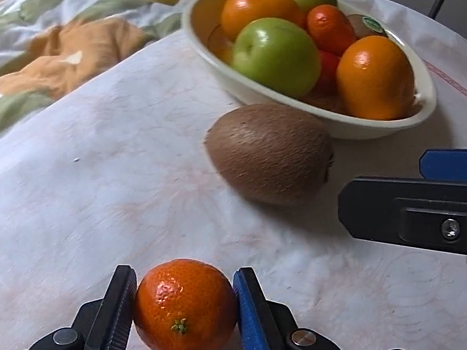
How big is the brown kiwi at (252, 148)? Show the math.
Physical size ≈ 6.0 cm
Edge pixels: (206, 137), (329, 168)
Apparent size = sqrt((329 - 206)^2 + (168 - 137)^2) = 127 px
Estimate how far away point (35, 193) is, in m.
0.162
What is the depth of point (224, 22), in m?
0.210
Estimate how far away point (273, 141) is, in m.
0.139
